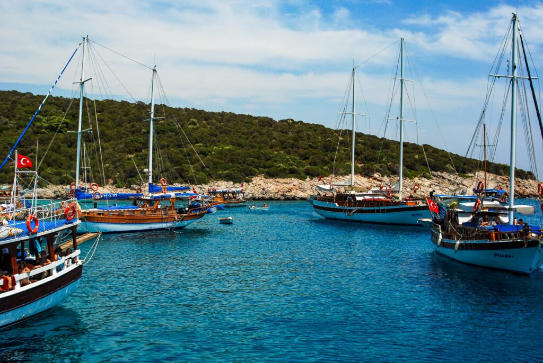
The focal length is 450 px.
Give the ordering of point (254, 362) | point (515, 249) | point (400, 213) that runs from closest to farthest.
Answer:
point (254, 362) → point (515, 249) → point (400, 213)

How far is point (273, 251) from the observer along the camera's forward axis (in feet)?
119

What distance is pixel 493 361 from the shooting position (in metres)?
15.0

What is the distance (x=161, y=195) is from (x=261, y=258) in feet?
59.6

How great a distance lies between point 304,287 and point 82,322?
11.1 m

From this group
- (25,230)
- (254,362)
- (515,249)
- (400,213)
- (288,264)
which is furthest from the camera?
(400,213)

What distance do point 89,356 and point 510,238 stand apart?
22432 mm

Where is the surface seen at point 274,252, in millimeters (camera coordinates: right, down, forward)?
(273, 5607, 35656)

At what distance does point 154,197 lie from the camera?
46719 millimetres

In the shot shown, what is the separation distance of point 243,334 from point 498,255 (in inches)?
673

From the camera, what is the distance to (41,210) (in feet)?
69.4

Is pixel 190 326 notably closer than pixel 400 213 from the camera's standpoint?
Yes

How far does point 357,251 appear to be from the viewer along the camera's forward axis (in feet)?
119

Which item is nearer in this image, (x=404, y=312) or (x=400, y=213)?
(x=404, y=312)

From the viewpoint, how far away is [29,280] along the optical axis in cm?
1739

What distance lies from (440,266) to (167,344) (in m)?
20.3

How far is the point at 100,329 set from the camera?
57.1 feet

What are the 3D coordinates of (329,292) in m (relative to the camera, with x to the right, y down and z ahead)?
(2.95, 5.70, 23.11)

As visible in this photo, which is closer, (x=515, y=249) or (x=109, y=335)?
(x=109, y=335)

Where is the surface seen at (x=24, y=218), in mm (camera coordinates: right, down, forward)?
(-10766, 1604, 19594)

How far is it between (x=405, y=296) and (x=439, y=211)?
17852 millimetres

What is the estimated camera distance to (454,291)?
2328cm

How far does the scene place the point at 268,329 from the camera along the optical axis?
1762 centimetres
